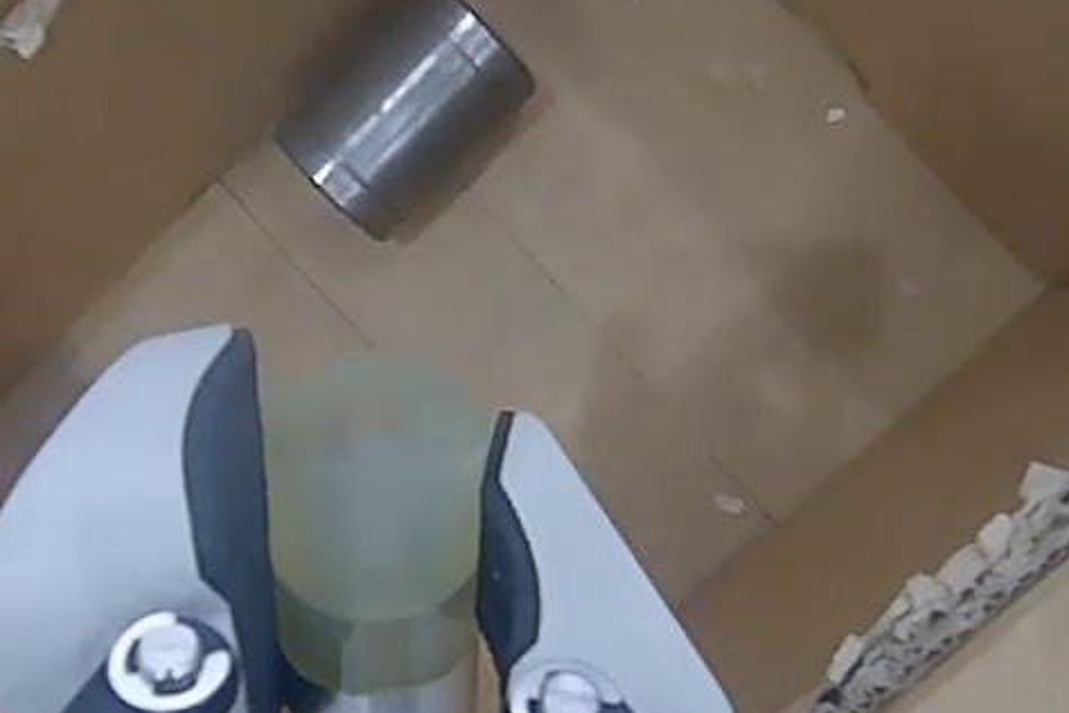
**Question:** What width must the gripper clear to close on the metal cylinder near <407, 138> (meters)? Round it.
**Answer:** 0.07 metres

**Question:** Can you see whether the open cardboard box near <988, 75> or the metal cylinder near <407, 138> is farther from the camera?
**Answer:** the metal cylinder

